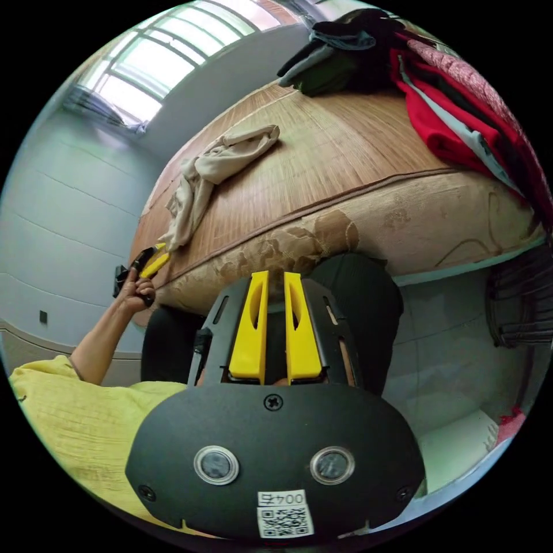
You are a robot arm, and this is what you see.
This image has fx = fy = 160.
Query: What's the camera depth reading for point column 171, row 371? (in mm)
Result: 344 mm
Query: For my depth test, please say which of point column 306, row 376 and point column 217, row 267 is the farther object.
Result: point column 217, row 267
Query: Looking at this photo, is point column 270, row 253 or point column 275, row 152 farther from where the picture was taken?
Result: point column 275, row 152
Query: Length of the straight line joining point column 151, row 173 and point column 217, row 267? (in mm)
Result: 2469 mm
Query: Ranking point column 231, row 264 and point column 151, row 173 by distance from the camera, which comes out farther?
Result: point column 151, row 173
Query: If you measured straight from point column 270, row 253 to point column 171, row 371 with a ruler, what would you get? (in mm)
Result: 412 mm
